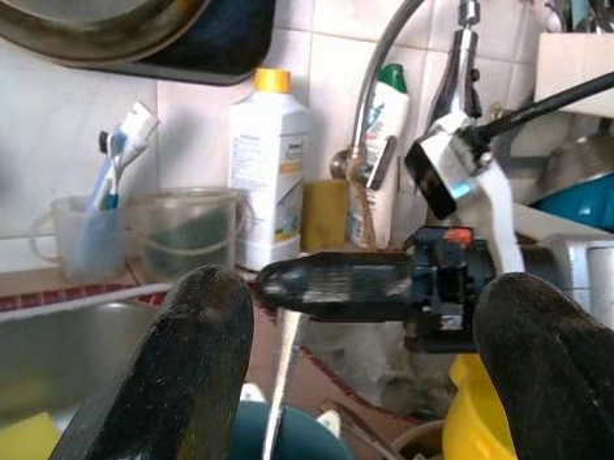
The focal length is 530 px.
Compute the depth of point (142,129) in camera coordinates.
About 515 millimetres.
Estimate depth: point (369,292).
About 231 millimetres.
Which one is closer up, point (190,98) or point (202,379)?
Point (202,379).
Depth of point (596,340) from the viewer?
About 71 millimetres.
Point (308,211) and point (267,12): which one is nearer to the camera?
Point (267,12).
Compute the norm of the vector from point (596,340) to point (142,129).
About 499 millimetres.
